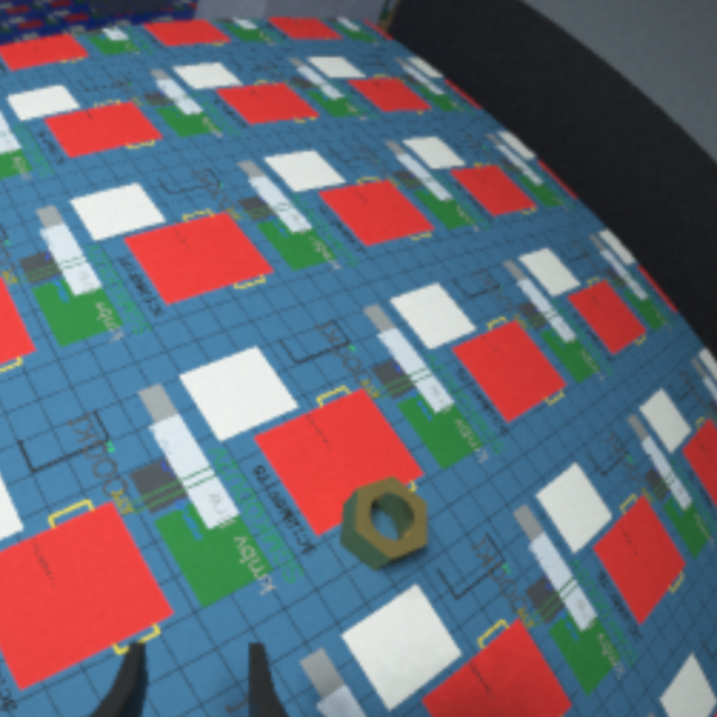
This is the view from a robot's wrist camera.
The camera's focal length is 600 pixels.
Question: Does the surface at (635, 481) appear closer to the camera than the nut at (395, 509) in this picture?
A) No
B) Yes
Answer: A)

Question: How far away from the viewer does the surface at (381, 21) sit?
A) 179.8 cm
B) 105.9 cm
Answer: A)

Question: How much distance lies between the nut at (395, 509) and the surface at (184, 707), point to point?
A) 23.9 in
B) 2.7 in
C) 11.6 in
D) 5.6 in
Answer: D)

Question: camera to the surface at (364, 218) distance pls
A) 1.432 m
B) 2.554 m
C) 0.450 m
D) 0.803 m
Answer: C)

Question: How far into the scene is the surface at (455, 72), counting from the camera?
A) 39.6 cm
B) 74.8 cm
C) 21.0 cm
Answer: B)

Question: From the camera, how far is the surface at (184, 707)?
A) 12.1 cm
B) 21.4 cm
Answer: B)

